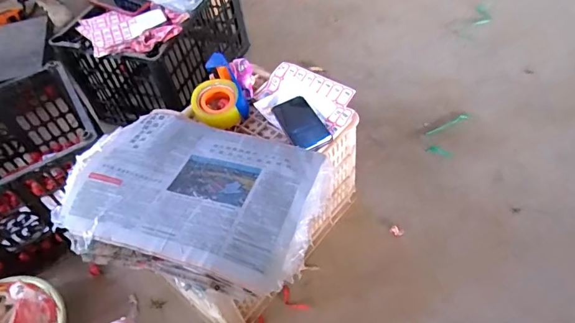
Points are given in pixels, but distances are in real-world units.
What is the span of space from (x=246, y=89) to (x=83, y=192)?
1.281 feet

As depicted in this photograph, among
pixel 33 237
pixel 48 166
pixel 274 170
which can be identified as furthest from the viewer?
pixel 33 237

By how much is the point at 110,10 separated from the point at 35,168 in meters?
0.556

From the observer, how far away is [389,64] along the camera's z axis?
1.264 meters

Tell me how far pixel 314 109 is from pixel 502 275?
0.528m

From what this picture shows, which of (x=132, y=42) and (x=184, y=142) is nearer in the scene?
(x=184, y=142)

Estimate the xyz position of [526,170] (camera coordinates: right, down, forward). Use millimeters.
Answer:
(585, 22, 998)

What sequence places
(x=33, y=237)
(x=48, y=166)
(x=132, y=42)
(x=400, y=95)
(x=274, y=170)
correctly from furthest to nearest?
(x=400, y=95)
(x=132, y=42)
(x=33, y=237)
(x=48, y=166)
(x=274, y=170)

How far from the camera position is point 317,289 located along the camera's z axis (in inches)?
34.52

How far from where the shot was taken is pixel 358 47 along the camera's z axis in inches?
53.38

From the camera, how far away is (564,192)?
0.945 metres

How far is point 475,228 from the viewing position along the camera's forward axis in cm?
91.4

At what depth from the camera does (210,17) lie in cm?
117.8

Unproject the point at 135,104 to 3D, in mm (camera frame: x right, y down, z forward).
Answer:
(-429, -162, 1151)

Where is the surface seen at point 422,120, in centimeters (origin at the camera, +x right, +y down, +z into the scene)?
(38.0, -11.7, 114.9)

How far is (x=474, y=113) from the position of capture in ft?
3.552

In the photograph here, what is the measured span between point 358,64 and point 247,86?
0.542m

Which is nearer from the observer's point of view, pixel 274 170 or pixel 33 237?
pixel 274 170

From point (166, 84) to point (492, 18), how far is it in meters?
1.045

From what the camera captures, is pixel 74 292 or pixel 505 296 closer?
pixel 505 296

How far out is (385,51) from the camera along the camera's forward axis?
1305 millimetres

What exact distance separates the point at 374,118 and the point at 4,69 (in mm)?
1211

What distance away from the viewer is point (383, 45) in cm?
132.2
